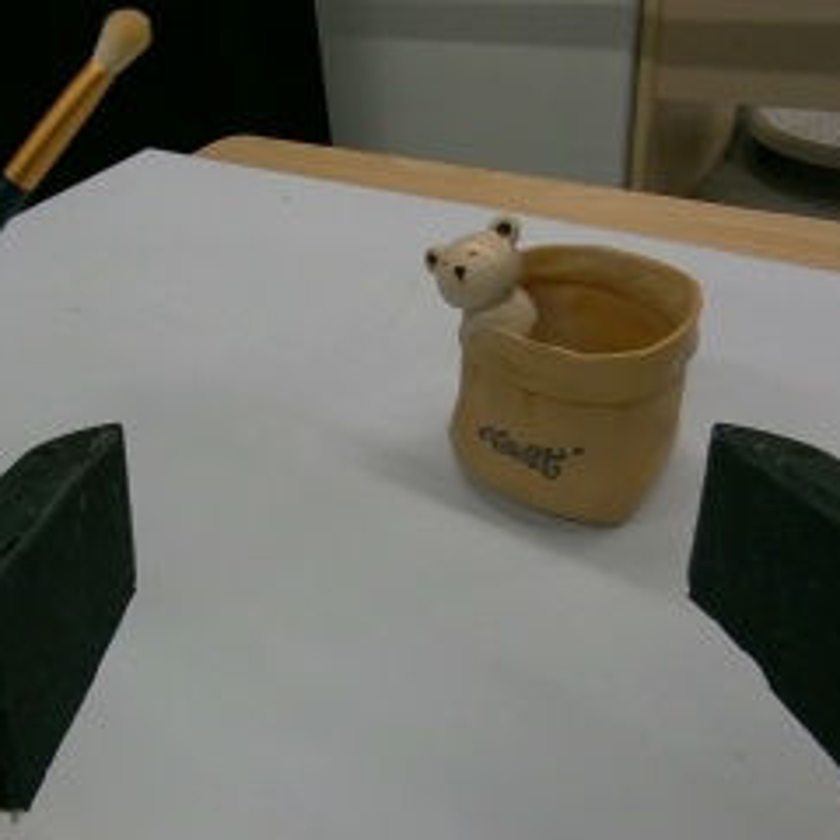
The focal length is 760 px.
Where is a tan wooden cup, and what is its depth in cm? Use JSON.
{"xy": [565, 421], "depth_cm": 24.5}
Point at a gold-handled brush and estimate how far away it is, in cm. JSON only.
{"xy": [120, 43], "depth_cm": 16.9}
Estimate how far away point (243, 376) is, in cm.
38.4
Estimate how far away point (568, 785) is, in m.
0.207
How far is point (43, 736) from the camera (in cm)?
7.1
